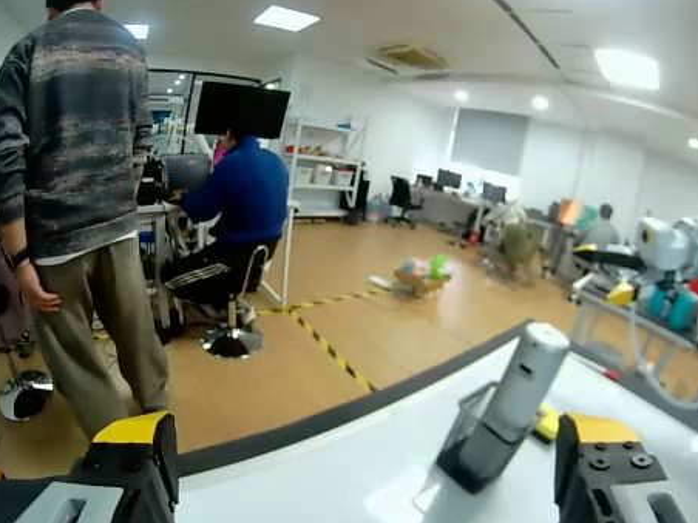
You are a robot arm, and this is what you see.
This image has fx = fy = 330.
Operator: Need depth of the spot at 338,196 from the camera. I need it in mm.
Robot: 5172 millimeters
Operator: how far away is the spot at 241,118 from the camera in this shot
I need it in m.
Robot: 1.90 meters
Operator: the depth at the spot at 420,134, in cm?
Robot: 555 centimeters
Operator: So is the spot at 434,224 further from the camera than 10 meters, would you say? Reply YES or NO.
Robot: NO
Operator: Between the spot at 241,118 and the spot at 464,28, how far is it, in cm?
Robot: 234 centimeters
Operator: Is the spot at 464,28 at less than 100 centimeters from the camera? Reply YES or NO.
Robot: NO
